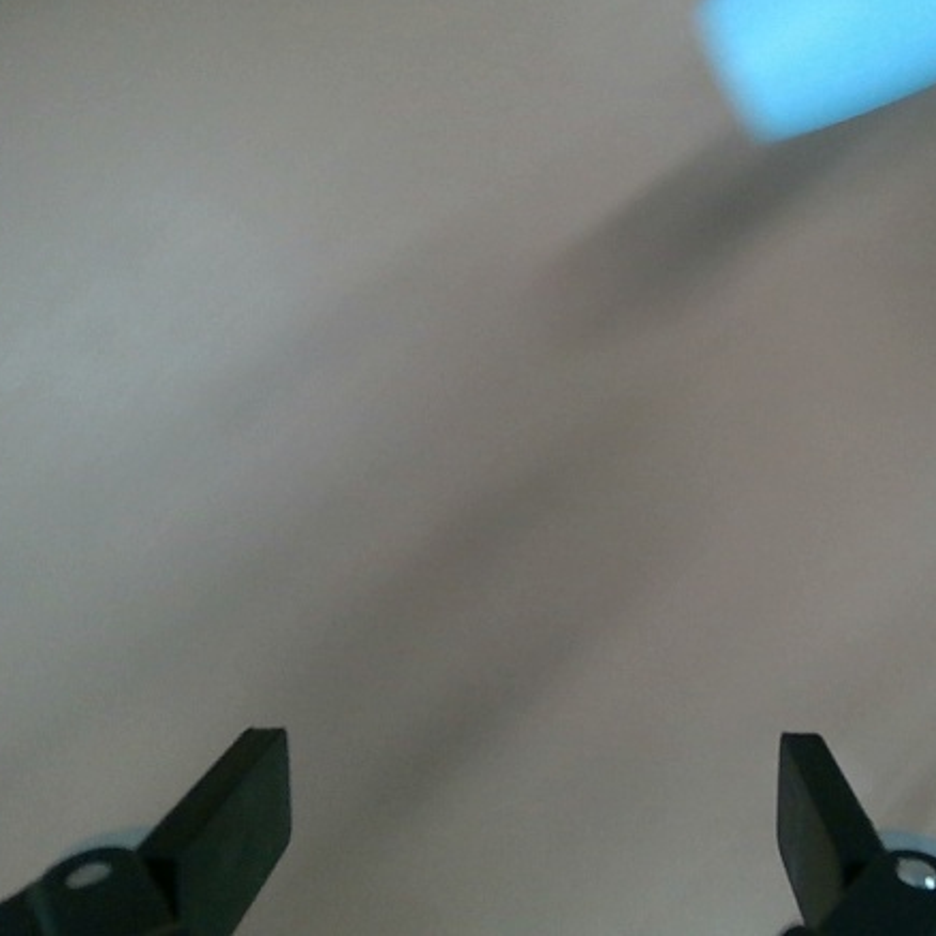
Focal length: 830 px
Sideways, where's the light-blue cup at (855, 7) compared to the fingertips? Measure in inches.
About 4.2 in right, I think.

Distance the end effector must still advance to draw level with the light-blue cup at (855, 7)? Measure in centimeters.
15.7 cm from the fingertips.

